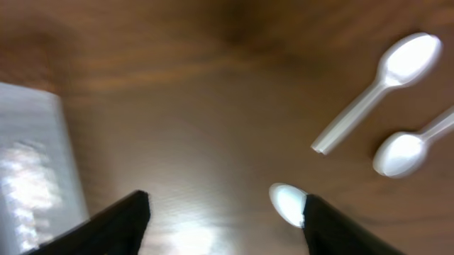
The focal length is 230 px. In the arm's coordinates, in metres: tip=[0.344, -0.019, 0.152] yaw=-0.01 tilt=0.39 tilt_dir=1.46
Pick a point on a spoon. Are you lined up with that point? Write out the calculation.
Spoon: at (407, 61)
Where the gripper would land: (219, 151)
Offset right in the image ≈ 0.210 m
Offset up in the image ≈ 0.104 m
Image right, in the arm's axes = (cos(yaw), sin(yaw)) = (cos(-0.01), sin(-0.01)) = (1.000, -0.010)
Image up, in the arm's axes = (-sin(yaw), cos(yaw)) = (0.010, 1.000)
Move = offset right × image right + offset up × image up = 0.210 × (1.000, -0.010) + 0.104 × (0.010, 1.000) = (0.211, 0.102) m
Goal = tip + move = (0.344, -0.019) + (0.211, 0.102) = (0.555, 0.083) m
Length of the move = √(0.211² + 0.102²) = 0.234 m
Lined up (within 0.02 m)? 0.234 ≥ 0.02, so no
